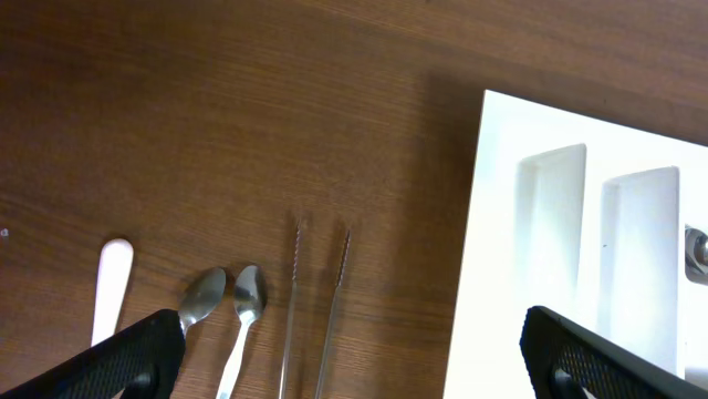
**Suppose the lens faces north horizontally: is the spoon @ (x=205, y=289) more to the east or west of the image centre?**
west

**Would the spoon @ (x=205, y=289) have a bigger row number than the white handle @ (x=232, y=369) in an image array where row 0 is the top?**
no

